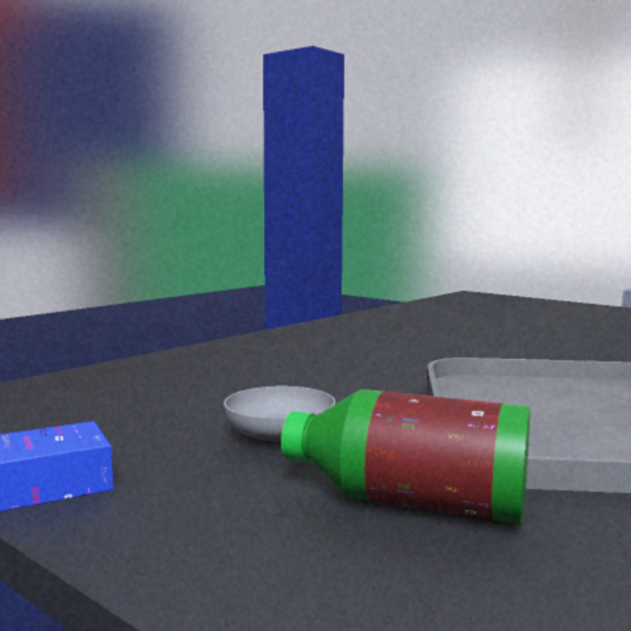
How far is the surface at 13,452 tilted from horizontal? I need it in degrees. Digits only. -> 1
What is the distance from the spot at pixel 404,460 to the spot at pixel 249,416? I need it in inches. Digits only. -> 6
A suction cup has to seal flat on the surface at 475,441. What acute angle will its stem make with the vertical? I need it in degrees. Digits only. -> 53
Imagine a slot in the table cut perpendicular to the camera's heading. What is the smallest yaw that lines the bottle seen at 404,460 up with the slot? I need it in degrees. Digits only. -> 20
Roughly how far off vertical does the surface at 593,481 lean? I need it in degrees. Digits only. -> 0
